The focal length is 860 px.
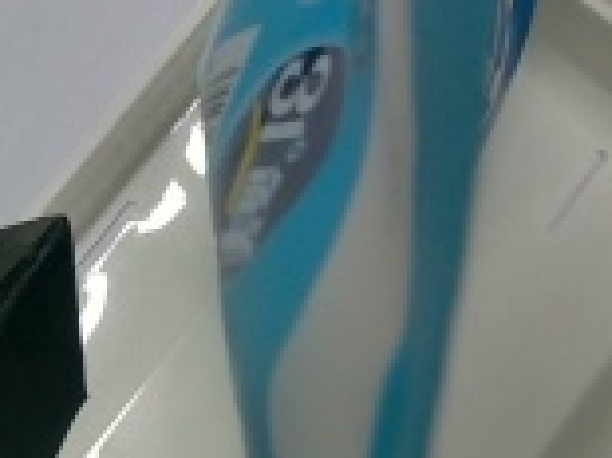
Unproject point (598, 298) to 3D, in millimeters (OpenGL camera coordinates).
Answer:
(101, -24, -298)

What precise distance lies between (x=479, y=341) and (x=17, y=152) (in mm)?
172

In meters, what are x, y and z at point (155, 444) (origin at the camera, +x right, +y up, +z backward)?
(-0.050, -0.071, -0.286)

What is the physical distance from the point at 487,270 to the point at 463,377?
3.7 centimetres

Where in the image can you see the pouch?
(353,234)

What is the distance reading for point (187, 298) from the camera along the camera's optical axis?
0.959ft

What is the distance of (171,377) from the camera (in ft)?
0.947

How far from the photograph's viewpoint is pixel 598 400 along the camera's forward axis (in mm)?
294

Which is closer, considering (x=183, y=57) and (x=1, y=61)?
(x=183, y=57)

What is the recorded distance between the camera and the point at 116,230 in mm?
293

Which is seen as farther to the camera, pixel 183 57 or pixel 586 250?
pixel 586 250

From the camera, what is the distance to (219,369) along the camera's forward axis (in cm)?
29.0

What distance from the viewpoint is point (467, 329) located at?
11.61 inches

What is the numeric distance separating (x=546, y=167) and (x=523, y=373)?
0.072 metres

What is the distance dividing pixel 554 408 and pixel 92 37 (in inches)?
8.10

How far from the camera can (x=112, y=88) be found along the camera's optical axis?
0.981 ft

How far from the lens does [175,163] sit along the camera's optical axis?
296 mm
